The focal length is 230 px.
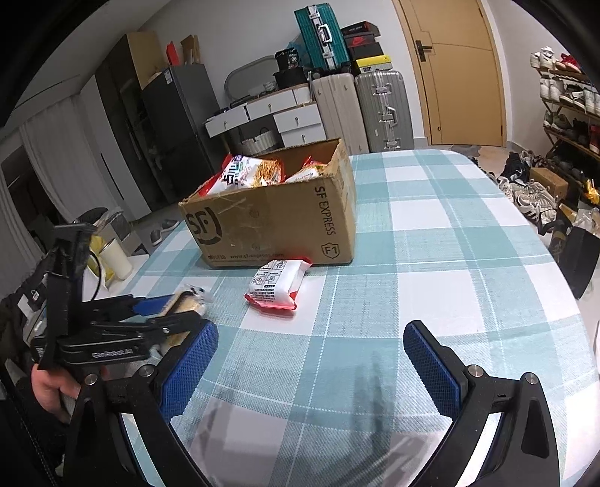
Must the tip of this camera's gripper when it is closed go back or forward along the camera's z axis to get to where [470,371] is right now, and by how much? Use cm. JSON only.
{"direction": "back", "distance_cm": 6.7}

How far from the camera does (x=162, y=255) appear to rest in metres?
0.441

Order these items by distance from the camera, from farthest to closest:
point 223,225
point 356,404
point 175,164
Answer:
1. point 175,164
2. point 223,225
3. point 356,404

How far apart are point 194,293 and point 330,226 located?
167 mm

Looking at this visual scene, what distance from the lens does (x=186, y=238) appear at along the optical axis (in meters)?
0.463

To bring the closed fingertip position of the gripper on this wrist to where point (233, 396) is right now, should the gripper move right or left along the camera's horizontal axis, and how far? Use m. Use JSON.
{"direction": "left", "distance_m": 0.071}

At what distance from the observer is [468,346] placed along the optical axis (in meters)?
0.149

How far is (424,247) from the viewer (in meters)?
0.250

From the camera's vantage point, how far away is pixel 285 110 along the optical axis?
1.598 m

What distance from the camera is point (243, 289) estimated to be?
0.927 ft

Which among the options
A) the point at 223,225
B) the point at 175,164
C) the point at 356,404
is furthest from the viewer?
the point at 175,164

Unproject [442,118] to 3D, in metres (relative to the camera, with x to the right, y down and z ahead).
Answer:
(1.326, -1.421, 1.719)

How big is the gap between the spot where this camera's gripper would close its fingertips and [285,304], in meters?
0.101

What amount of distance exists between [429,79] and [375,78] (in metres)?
0.805

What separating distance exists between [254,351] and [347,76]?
1852 millimetres

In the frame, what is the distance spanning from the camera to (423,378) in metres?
0.084

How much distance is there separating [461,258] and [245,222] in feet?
0.824

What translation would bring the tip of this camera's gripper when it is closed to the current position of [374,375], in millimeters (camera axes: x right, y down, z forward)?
(49, 55, 31)

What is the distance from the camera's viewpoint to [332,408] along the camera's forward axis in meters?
0.148

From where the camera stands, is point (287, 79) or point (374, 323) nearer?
point (374, 323)

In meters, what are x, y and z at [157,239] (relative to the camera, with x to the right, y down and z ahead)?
(-1.495, -0.188, 1.879)

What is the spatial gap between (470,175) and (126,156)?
3556 mm

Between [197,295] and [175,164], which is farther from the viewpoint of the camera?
[175,164]

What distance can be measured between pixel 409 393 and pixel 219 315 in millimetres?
219

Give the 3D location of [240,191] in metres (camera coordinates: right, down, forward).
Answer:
(-0.073, -0.071, 0.227)

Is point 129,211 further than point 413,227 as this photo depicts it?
Yes

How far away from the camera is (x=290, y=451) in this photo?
12.5 centimetres
